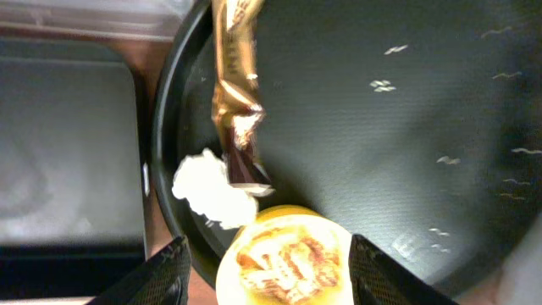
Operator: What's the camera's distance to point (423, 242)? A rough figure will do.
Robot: 28 cm
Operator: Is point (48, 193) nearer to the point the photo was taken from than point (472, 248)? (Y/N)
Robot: Y
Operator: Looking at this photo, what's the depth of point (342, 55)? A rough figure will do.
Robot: 23 cm
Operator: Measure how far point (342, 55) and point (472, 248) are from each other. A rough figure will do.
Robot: 24 cm
